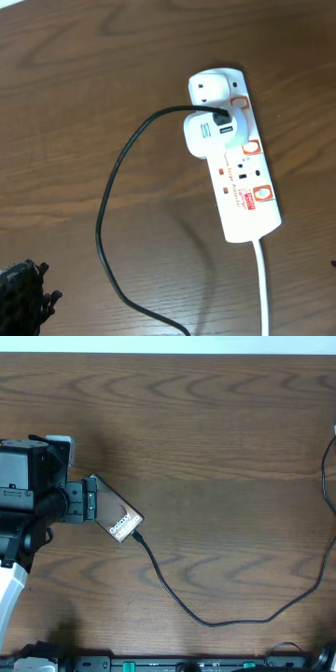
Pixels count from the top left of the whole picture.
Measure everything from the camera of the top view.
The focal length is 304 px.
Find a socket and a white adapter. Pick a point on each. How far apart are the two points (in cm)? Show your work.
Socket: at (235, 159), depth ~ 35.2 cm
White adapter: at (206, 135), depth ~ 33.1 cm
Offset across the image ~ 4.4 cm
Depth offset = 35.2 - 33.1 = 2.1 cm
Straight-line distance = sqrt(offset across the image**2 + depth offset**2) = sqrt(4.4**2 + 2.1**2) = 4.9 cm
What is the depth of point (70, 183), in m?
0.42
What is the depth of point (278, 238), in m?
0.35
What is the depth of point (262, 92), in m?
0.38
